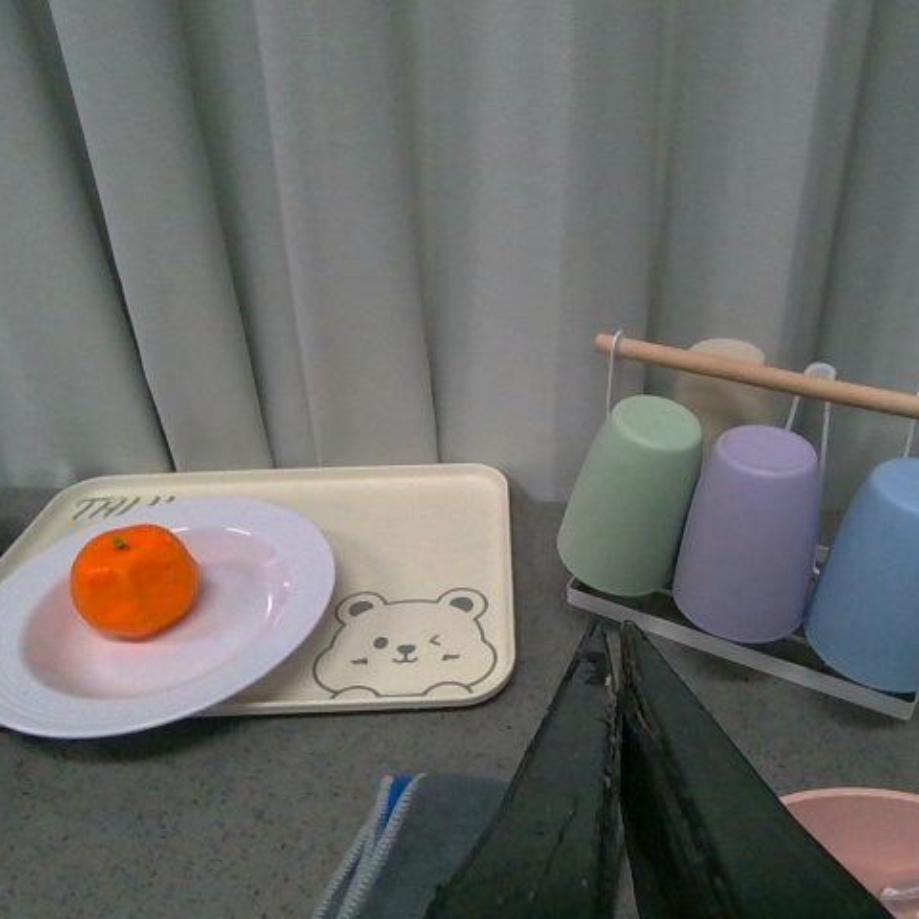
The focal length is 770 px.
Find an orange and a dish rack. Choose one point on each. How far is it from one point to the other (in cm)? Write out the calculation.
Orange: pixel (134, 579), depth ~ 47.1 cm
Dish rack: pixel (785, 659), depth ~ 47.2 cm
Offset in the image plane ~ 40.8 cm
Depth offset = 47.2 - 47.1 = 0.1 cm
Distance = sqrt(offset in the image plane**2 + depth offset**2) = sqrt(40.8**2 + 0.1**2) = 40.8 cm
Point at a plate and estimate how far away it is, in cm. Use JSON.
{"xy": [37, 669], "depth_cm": 45.0}
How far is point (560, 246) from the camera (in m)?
0.547
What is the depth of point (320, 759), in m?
0.423
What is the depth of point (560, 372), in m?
0.596
